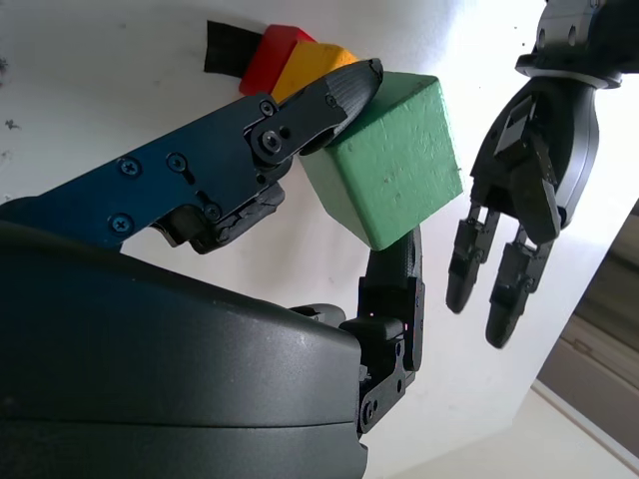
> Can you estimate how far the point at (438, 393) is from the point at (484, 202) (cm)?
~40.4 centimetres.
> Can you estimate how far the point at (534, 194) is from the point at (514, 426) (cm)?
~90.7 centimetres.
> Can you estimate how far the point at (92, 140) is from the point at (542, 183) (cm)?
~27.1 centimetres.
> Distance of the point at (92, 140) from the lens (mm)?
~235 millimetres.
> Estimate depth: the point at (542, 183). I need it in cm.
~23.3 centimetres.
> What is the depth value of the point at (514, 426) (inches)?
~36.9 inches.
